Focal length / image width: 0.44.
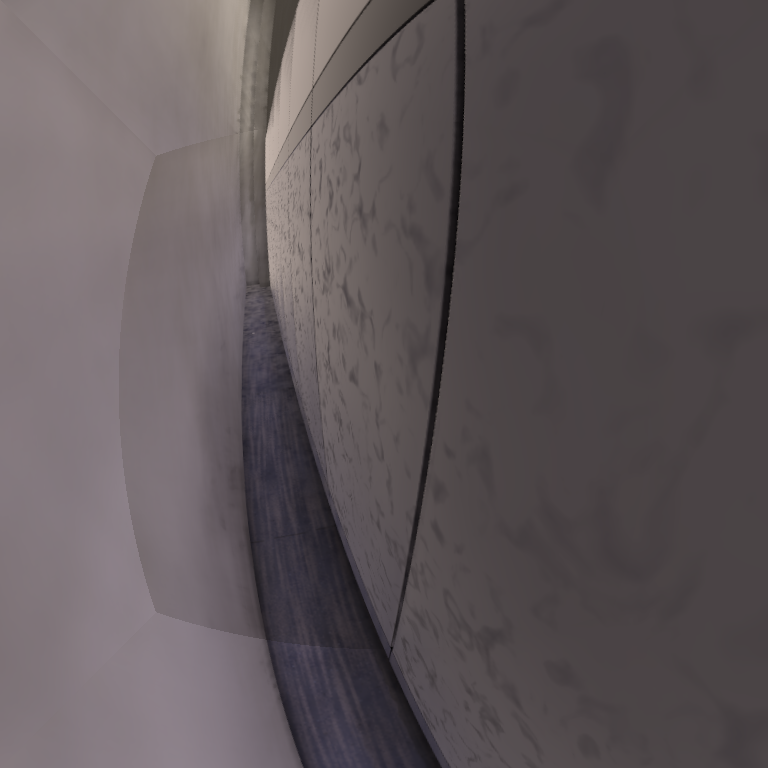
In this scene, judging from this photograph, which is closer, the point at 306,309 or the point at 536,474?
the point at 536,474

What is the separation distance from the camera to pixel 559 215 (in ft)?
0.24

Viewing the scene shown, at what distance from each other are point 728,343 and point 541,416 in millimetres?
61

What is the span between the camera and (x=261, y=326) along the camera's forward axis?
1678 millimetres

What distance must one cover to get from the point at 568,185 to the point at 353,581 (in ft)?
2.18

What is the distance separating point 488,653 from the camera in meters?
0.14

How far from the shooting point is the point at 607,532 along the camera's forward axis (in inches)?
2.85

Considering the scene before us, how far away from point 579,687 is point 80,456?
252mm

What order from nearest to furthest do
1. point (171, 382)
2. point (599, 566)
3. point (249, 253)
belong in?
point (599, 566), point (171, 382), point (249, 253)

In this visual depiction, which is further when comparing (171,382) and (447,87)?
(171,382)

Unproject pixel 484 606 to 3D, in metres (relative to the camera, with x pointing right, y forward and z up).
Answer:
(0.050, 0.139, -0.112)

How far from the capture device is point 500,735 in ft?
0.40

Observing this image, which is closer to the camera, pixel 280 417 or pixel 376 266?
pixel 376 266

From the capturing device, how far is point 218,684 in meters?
0.19

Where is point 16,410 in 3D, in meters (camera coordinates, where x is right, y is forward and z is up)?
(-0.151, 0.079, -0.011)

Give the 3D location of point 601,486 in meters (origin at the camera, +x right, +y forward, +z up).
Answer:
(0.058, 0.075, -0.027)

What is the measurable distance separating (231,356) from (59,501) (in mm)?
936

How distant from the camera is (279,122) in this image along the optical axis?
779 mm

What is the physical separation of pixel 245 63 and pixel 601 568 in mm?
3011

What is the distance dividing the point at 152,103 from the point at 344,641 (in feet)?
2.63

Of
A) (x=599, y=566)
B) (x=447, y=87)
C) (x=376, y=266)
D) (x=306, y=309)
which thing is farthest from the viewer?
(x=306, y=309)

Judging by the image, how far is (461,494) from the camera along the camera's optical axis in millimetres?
151

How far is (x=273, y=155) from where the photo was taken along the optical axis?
1075 millimetres
